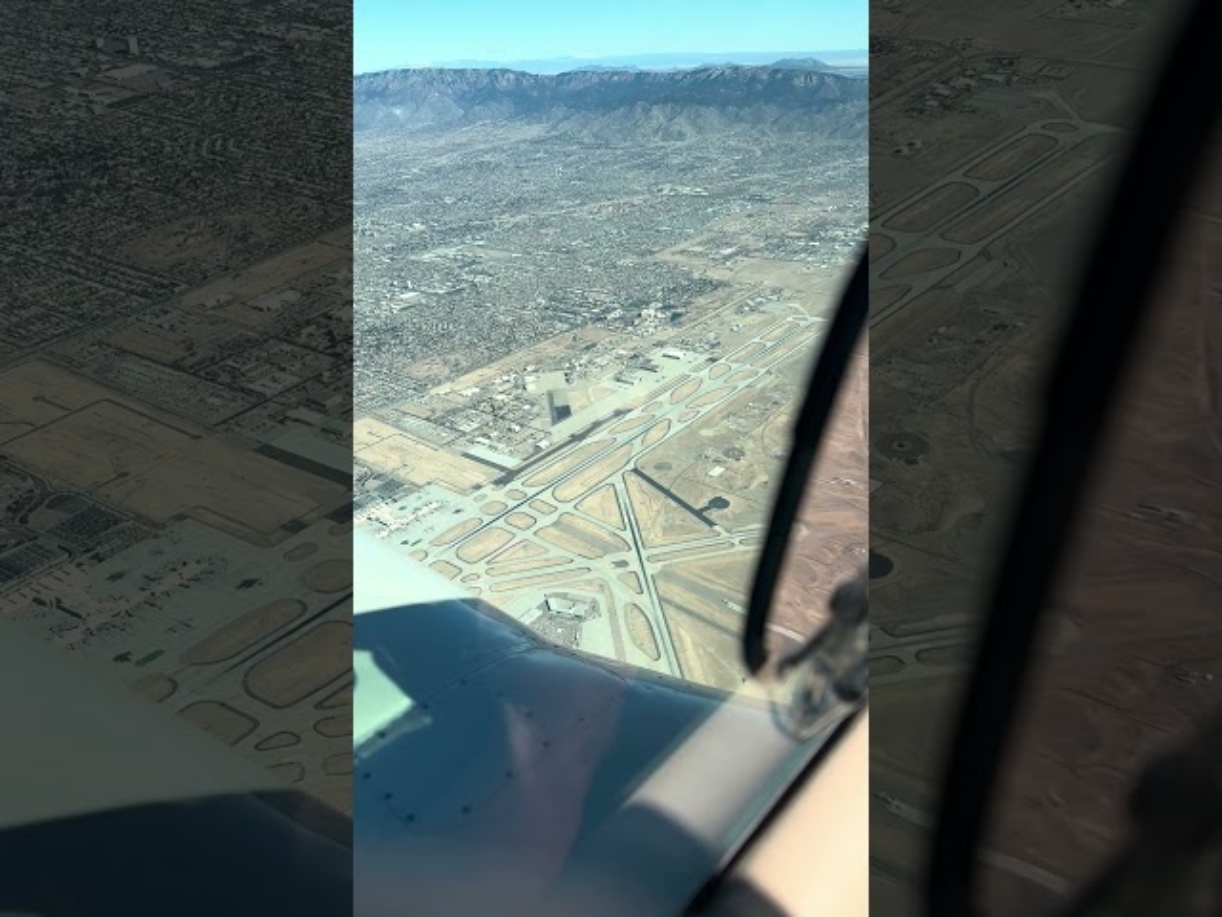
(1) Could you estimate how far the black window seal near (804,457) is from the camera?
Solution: Its depth is about 1.193 m.
